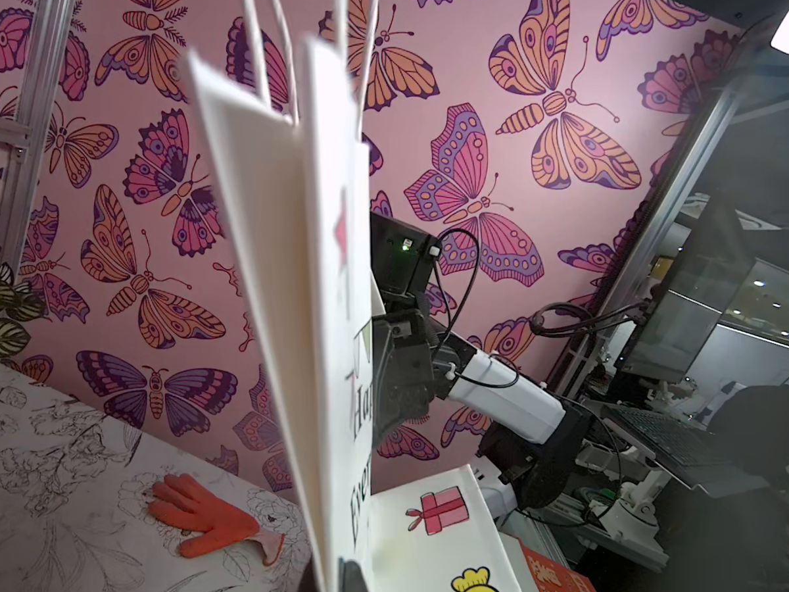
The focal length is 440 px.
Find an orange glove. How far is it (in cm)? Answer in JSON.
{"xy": [187, 505], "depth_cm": 68.9}
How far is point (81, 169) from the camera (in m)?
0.782
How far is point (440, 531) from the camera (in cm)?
28.4
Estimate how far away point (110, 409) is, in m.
0.877
